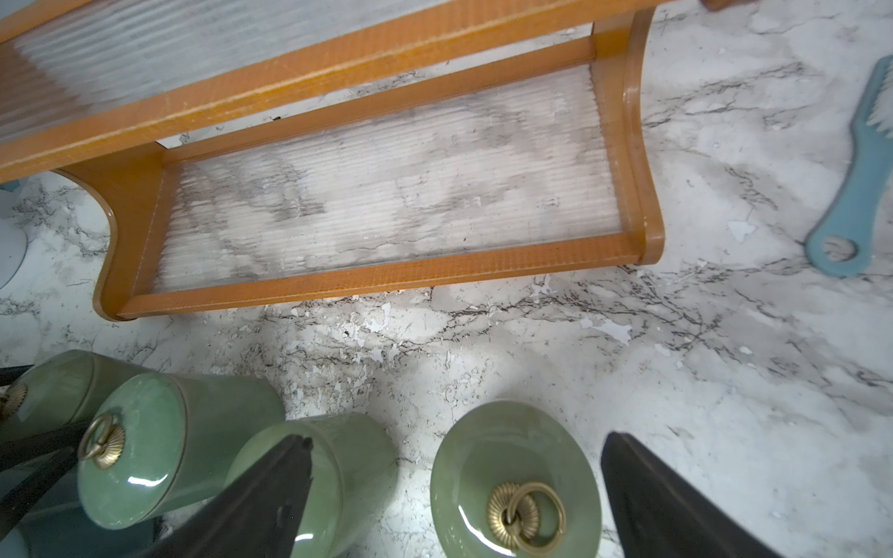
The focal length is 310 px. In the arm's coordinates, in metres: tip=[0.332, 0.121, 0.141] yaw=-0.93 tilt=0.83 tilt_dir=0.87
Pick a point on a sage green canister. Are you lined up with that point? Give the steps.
Sage green canister: pixel (172, 427)
Going straight down, the gripper lands at: (475, 437)
Error right in the image ≈ -0.168 m
Error up in the image ≈ -0.002 m
Image right, in the arm's axes = (cos(yaw), sin(yaw)) = (cos(-0.93), sin(-0.93)) = (0.598, -0.802)
Image up, in the arm's axes = (-sin(yaw), cos(yaw)) = (0.802, 0.598)
Move = error right × image right + error up × image up = -0.168 × (0.598, -0.802) + (-0.002) × (0.802, 0.598) = (-0.102, 0.134) m
New position = tip + move = (0.332, 0.121) + (-0.102, 0.134) = (0.230, 0.255) m
Length of the move = √((-0.102)² + 0.134²) = 0.168 m
Lined up (within 0.02 m)? 0.168 ≥ 0.02, so no
